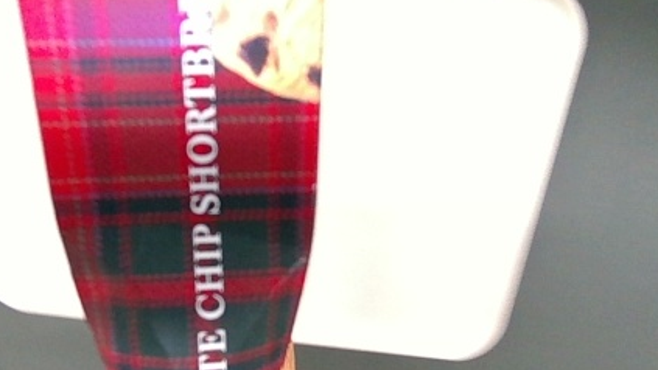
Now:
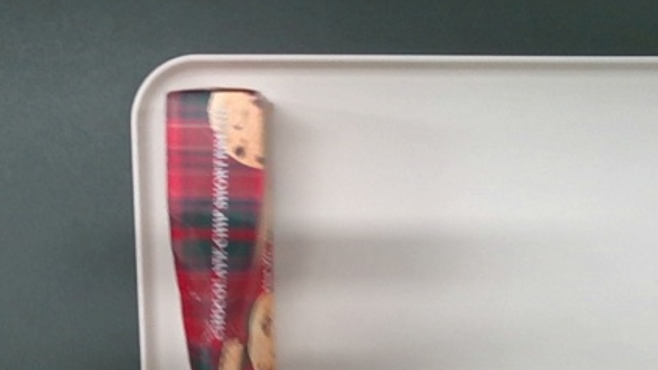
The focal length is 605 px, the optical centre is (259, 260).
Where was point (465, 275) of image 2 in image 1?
hidden
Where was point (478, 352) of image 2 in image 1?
hidden
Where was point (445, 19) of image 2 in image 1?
out of view
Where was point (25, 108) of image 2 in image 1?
out of view
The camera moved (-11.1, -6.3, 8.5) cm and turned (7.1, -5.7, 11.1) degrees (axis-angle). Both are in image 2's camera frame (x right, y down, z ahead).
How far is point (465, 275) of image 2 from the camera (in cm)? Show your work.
Match in image 1: hidden, so can't triangulate
Estimated depth ≈ 33.1 cm
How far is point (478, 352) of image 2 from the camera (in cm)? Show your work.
Match in image 1: hidden, so can't triangulate
Estimated depth ≈ 33.8 cm
